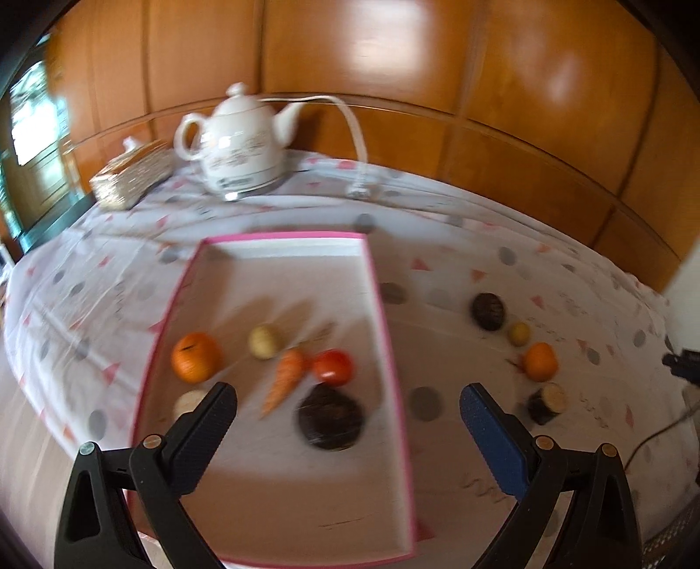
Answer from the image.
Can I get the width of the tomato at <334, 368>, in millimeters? 30 mm
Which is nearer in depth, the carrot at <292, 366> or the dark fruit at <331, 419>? the dark fruit
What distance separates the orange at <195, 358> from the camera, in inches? 6.8 in
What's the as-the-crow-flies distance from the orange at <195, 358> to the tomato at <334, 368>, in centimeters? 10.3 cm
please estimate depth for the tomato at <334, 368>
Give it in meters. 0.188 m
